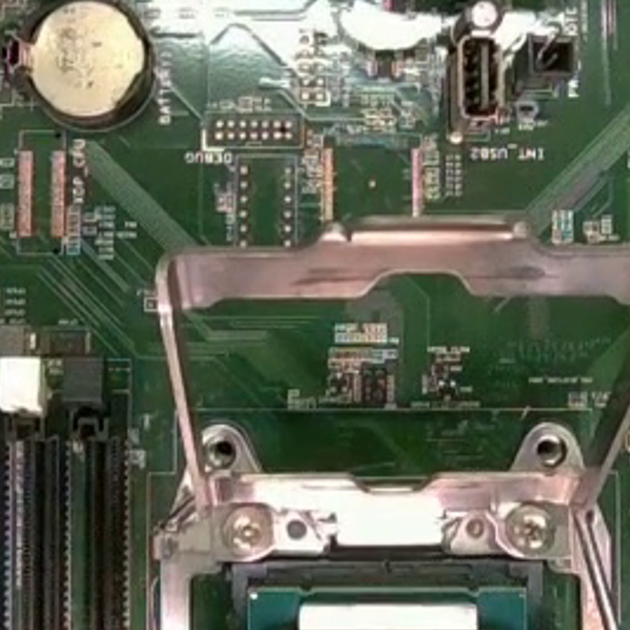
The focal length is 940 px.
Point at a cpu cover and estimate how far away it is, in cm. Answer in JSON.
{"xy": [414, 260], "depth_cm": 16.0}
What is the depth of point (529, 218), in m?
0.162
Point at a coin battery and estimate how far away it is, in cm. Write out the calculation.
Position in the image: (81, 64)
Endpoints: (42, 15), (139, 112)
Size in pixels = √((139 − 42)² + (112 − 15)²) = 137 px
Physical size ≈ 2.3 cm
Depth = focal length × physical size ÷ size in pixels = 940 × 2.3 ÷ 137 = 15.8 cm
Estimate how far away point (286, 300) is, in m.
0.161
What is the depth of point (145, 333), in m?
0.160
